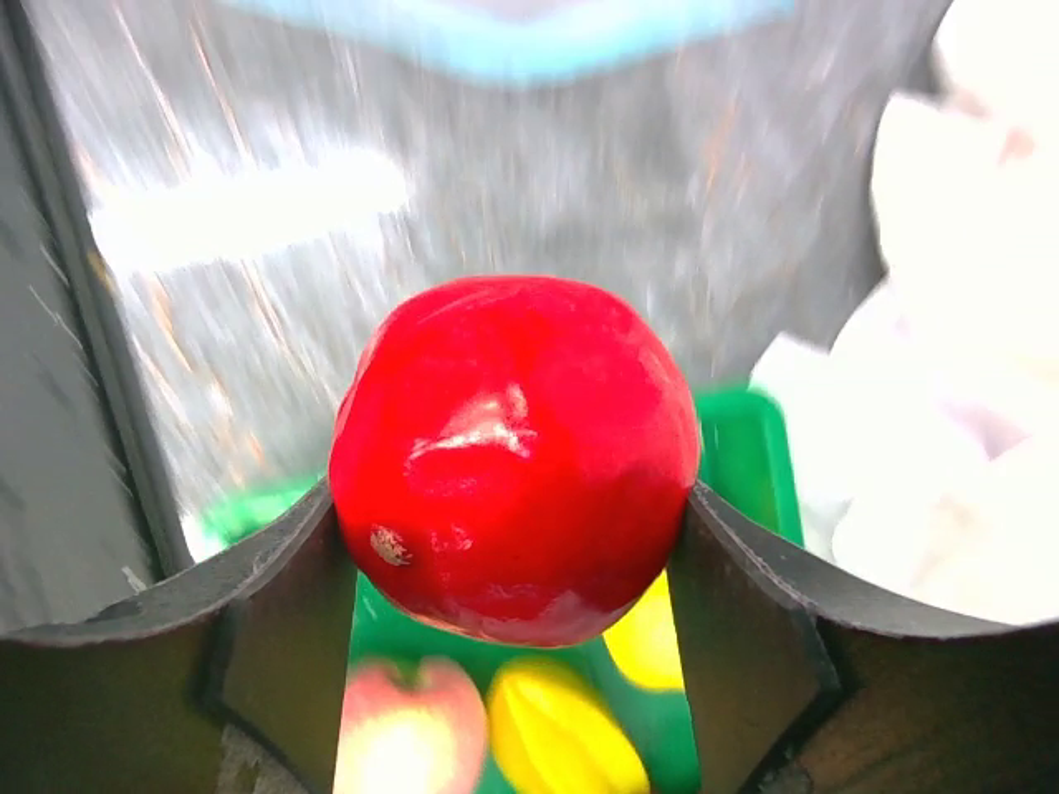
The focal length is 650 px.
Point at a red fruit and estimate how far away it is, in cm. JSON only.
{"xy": [517, 447], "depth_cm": 10.1}
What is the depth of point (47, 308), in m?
0.287
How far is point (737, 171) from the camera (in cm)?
33.7
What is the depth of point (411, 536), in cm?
10.6
